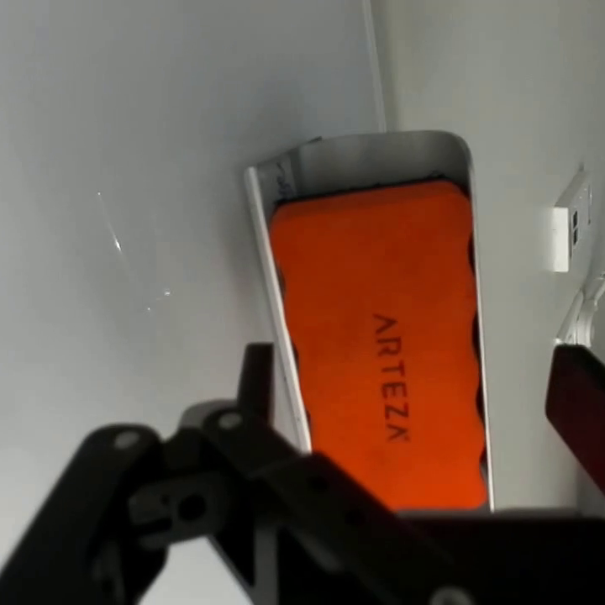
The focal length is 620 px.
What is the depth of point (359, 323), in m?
0.18
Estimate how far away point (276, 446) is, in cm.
10.8
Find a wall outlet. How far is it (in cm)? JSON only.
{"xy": [572, 211], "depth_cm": 61.8}
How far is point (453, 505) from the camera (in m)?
0.20
